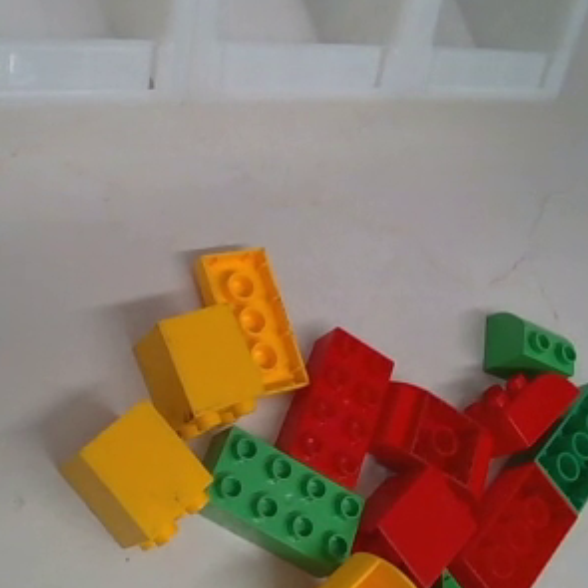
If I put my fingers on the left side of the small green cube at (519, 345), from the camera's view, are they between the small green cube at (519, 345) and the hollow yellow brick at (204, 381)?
Yes
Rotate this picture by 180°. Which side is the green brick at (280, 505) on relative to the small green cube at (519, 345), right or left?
Right
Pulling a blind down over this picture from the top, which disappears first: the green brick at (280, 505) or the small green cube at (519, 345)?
The small green cube
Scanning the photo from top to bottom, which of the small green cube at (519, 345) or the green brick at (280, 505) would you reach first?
The small green cube
